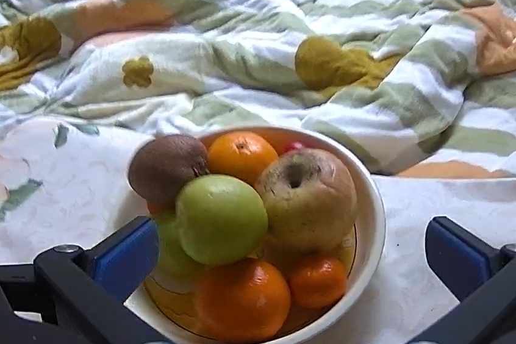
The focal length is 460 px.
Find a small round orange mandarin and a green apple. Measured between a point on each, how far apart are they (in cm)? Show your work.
Small round orange mandarin: pixel (318, 280), depth ≈ 26.2 cm
Green apple: pixel (222, 222), depth ≈ 24.4 cm
Difference across the image ≈ 6.7 cm
Depth difference = 26.2 - 24.4 = 1.8 cm
Total distance = √(difference across the image² + depth difference²) = √(6.7² + 1.8²) = 6.9 cm
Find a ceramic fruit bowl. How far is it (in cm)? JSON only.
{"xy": [165, 308], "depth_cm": 28.5}
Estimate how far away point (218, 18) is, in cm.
93.2
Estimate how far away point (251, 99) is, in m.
0.758
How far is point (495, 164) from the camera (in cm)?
55.8
